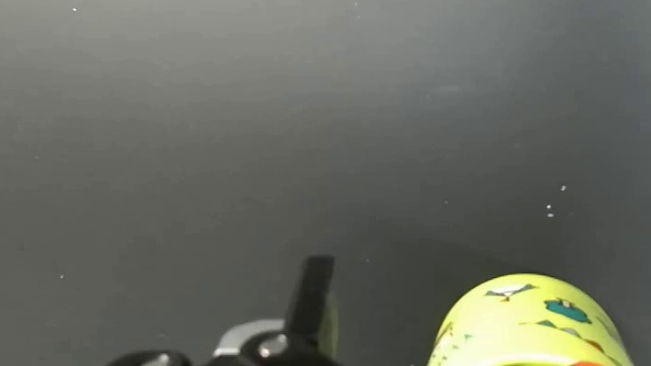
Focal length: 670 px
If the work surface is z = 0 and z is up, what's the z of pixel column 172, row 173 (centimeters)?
0.0

